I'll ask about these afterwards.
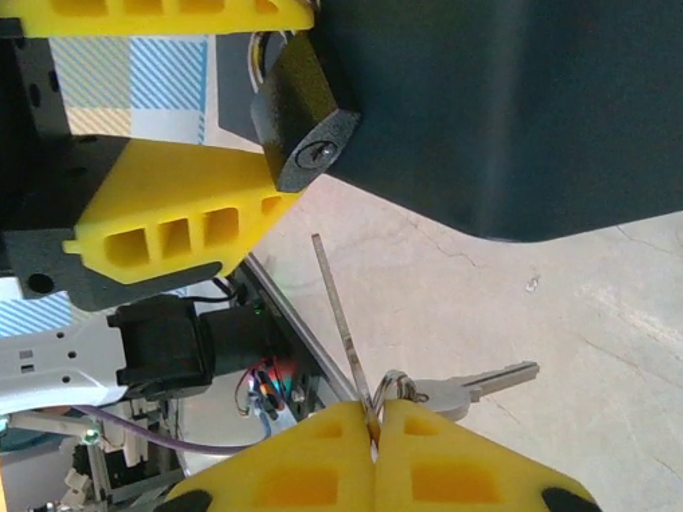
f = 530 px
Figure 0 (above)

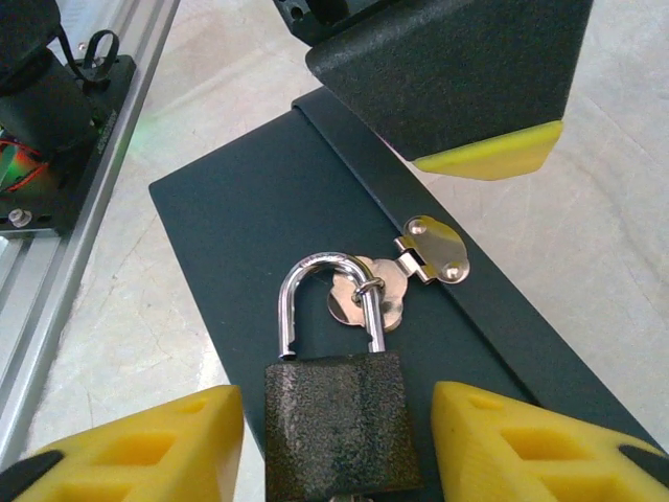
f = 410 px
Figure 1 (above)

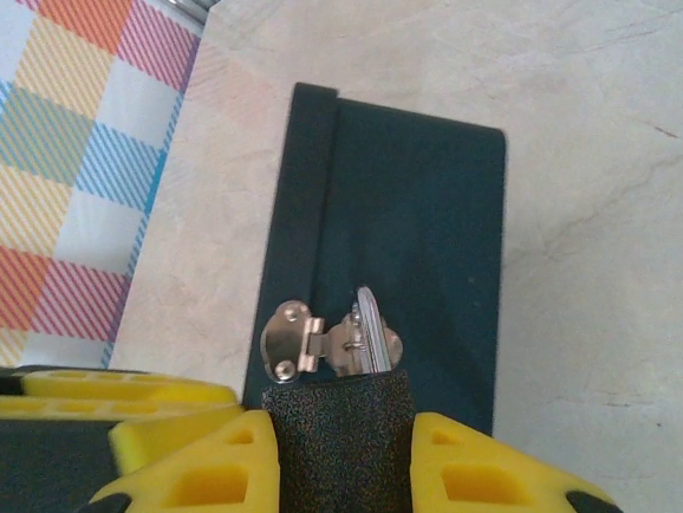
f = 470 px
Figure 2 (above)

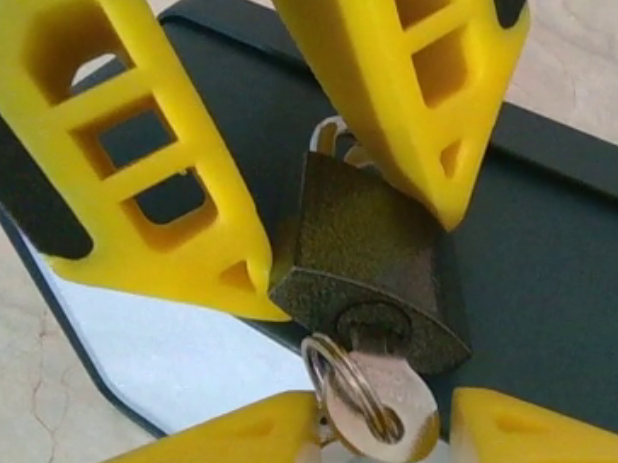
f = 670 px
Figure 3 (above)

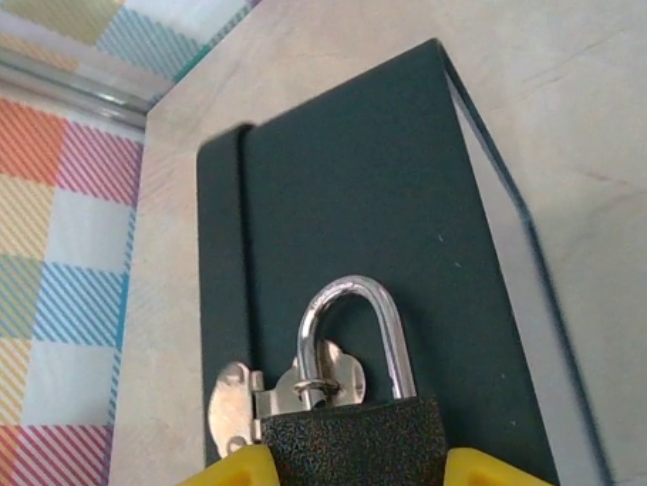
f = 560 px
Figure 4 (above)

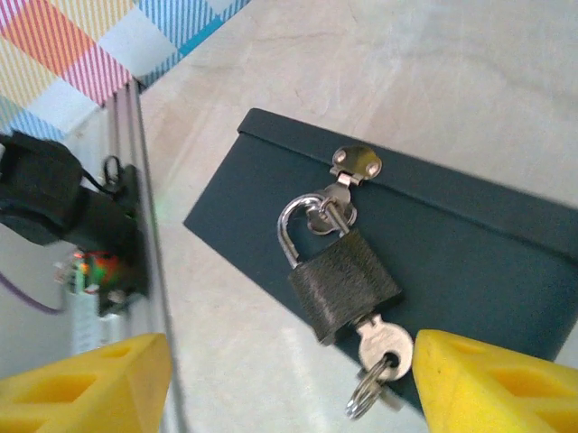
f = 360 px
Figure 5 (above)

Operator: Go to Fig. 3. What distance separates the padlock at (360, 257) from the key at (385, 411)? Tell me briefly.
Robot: It's about 2.1 centimetres.
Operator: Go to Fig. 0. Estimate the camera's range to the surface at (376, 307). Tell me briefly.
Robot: Around 36.6 centimetres.
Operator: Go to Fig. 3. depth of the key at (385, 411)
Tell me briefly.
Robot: The camera is 8.8 centimetres from the key at (385, 411).
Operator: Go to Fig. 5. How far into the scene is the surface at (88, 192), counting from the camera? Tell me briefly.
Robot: Depth: 36.5 centimetres.
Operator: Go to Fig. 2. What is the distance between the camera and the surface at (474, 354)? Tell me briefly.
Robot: 14.3 centimetres from the camera.
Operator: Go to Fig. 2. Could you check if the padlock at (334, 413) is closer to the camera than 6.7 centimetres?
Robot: No
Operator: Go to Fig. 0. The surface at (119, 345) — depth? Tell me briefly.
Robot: That's 43.1 centimetres.
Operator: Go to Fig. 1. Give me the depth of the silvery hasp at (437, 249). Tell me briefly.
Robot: Its depth is about 11.1 centimetres.
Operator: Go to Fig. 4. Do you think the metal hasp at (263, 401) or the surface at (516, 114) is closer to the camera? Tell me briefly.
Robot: The metal hasp at (263, 401) is closer.
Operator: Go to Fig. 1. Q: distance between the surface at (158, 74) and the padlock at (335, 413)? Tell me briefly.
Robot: My estimate is 39.7 centimetres.
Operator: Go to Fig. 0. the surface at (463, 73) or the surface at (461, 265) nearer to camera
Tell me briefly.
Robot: The surface at (463, 73) is closer to the camera.
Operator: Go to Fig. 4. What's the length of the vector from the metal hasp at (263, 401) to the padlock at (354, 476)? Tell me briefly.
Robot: ~4.5 centimetres
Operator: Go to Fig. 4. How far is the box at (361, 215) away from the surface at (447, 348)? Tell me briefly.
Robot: roughly 4.0 centimetres
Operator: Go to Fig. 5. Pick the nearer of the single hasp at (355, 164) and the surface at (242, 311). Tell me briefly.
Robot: Looks like the single hasp at (355, 164).
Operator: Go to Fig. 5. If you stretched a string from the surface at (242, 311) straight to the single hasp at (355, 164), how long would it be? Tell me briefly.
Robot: About 19.8 centimetres apart.
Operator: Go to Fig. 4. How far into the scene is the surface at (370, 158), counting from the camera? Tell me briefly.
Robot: Approximately 13.7 centimetres.
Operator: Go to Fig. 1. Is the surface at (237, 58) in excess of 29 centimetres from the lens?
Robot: Yes
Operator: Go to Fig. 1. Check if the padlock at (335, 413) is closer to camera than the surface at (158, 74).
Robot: Yes
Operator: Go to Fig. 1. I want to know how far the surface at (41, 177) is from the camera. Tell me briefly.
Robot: Roughly 31.9 centimetres from the viewpoint.
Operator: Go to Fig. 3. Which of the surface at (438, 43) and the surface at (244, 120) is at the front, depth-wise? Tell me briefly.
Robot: It looks like the surface at (438, 43) is nearer.
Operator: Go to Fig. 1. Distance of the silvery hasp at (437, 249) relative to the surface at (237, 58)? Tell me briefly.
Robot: Approximately 34.7 centimetres.
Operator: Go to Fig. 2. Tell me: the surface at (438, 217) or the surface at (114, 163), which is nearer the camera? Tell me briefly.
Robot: The closer one is the surface at (438, 217).
